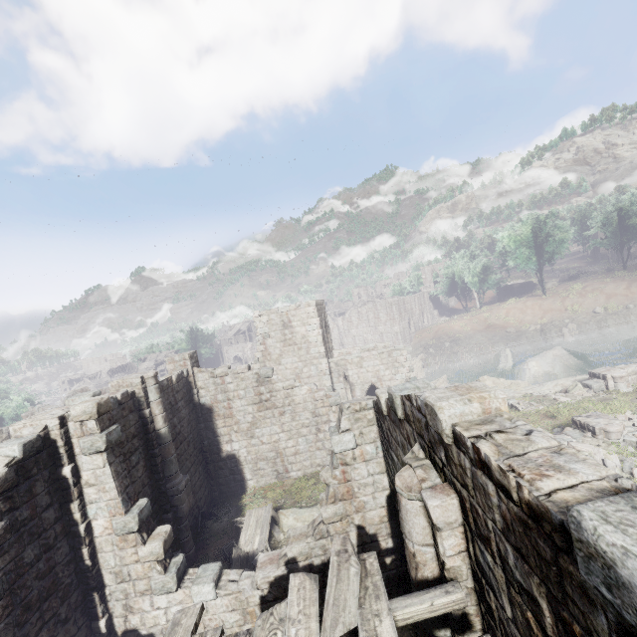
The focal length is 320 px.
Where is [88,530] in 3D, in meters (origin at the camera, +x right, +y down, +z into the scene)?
(-6.35, 5.85, 8.77)

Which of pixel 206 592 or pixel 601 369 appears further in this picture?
pixel 601 369

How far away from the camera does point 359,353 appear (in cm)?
2359

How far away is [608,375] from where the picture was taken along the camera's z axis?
18.6 metres

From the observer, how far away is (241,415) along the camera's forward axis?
1817 centimetres

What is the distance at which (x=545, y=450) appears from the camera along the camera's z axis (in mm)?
2660

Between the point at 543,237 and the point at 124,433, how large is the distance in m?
53.4

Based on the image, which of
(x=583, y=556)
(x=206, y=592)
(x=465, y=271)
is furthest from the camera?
(x=465, y=271)

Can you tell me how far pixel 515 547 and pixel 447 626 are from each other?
8.36ft

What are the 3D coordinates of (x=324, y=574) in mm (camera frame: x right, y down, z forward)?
(186, 7355, 9141)

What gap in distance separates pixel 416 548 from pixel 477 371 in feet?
123

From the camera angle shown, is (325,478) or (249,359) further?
(249,359)

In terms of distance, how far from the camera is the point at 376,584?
376 centimetres

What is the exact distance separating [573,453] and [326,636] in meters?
3.08

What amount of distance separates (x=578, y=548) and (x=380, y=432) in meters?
7.18

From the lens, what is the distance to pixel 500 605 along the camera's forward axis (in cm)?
314

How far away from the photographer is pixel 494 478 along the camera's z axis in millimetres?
2736

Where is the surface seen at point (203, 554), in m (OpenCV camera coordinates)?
(-4.97, 10.22, 13.77)

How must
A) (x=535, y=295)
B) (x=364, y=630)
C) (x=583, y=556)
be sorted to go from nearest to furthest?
1. (x=583, y=556)
2. (x=364, y=630)
3. (x=535, y=295)

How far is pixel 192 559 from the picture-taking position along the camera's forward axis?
13508mm

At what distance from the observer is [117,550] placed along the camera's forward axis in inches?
353

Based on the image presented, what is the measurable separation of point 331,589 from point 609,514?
324cm
